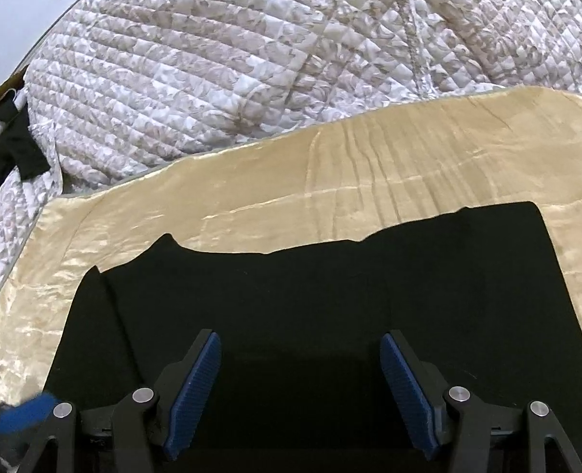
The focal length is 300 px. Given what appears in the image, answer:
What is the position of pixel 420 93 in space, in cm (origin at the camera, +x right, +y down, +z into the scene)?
(20.7, -23.6, 41.1)

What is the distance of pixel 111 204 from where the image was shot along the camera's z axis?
0.458 meters

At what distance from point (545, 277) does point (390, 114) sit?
11.95 inches

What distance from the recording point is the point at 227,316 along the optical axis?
0.607 feet

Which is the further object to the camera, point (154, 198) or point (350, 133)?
point (154, 198)

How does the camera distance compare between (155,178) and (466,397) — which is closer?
(466,397)

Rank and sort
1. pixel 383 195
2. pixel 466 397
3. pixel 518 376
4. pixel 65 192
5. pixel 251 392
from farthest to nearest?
1. pixel 65 192
2. pixel 383 195
3. pixel 251 392
4. pixel 518 376
5. pixel 466 397

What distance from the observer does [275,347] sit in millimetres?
155

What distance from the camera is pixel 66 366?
0.629 ft

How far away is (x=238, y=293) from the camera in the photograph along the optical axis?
19.7cm

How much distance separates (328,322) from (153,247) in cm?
19.9

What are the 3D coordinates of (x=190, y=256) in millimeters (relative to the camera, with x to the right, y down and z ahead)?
(-87, 17, 246)

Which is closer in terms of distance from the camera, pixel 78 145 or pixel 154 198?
pixel 154 198

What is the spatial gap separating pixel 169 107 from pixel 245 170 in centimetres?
23.2

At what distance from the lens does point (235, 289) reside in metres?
0.201

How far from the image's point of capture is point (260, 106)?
43.4 cm

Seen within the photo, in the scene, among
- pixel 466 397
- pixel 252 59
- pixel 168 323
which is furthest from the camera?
pixel 252 59

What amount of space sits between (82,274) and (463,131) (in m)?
0.525

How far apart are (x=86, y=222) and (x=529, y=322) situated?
23.00 inches

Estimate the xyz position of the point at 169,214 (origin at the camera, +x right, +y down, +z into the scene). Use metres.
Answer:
(-0.154, -0.030, 0.355)

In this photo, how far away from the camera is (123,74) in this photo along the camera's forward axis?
1.435 ft

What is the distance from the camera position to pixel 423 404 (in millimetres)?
65

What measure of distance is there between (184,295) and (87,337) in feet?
0.362
